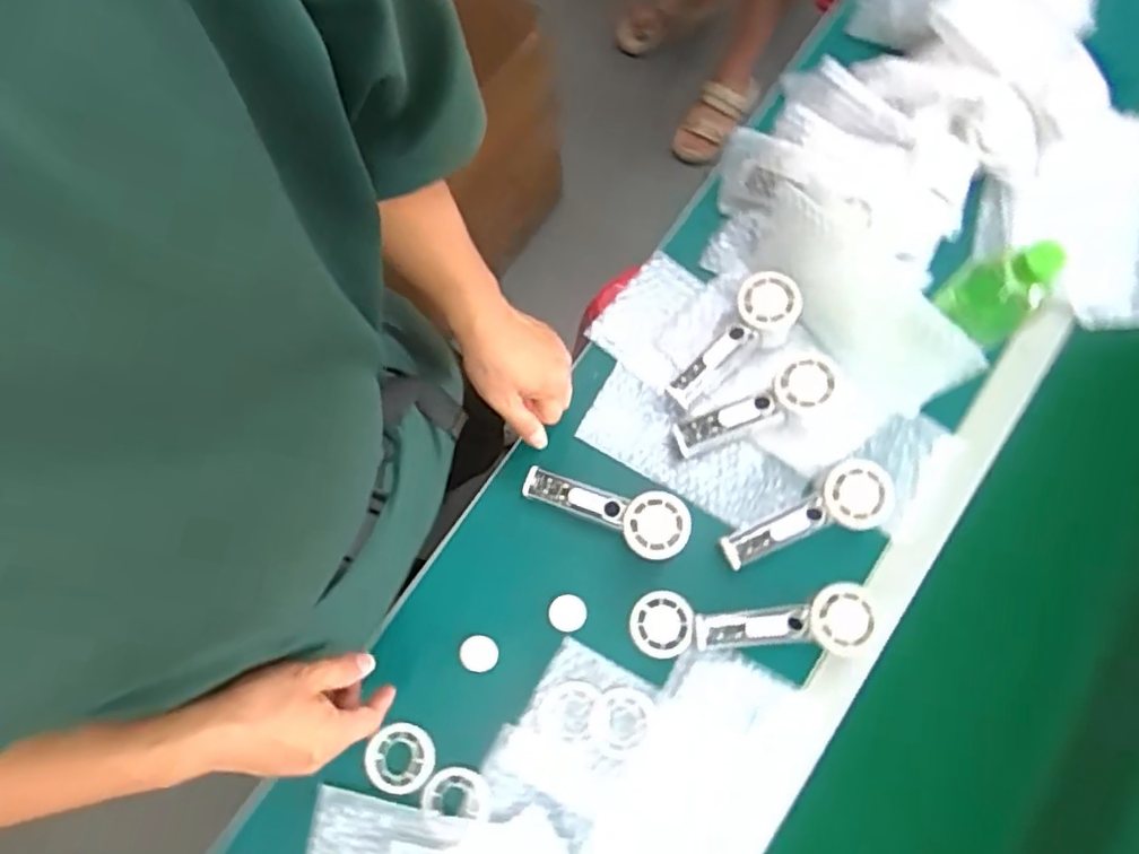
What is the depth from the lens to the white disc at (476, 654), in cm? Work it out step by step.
Edge pixels: (458, 654), (499, 654)
True span parallel to the image plane: about 3.7 cm
Span in the image = 499 - 458 = 41 px
Focal length: about 720 px
Depth = focal length * true span / span in the image = 720 * 3.7 / 41 = 65.0 cm
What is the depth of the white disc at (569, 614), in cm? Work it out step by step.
Edge pixels: (567, 594), (567, 634)
True span parallel to the image plane: about 3.7 cm
Span in the image = 634 - 594 = 40 px
Depth = focal length * true span / span in the image = 720 * 3.7 / 40 = 66.6 cm
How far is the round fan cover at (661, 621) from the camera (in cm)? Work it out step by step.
Edge pixels: (661, 590), (661, 659)
True span parallel to the image plane: about 6.4 cm
Span in the image = 659 - 590 = 69 px
Depth = focal length * true span / span in the image = 720 * 6.4 / 69 = 66.8 cm
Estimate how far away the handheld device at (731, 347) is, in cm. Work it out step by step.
Edge pixels: (785, 275), (685, 412)
True span parallel to the image plane: about 16.2 cm
Span in the image = sqrt((785 - 685)^2 + (412 - 275)^2) = 170 px
Depth = focal length * true span / span in the image = 720 * 16.2 / 170 = 68.6 cm
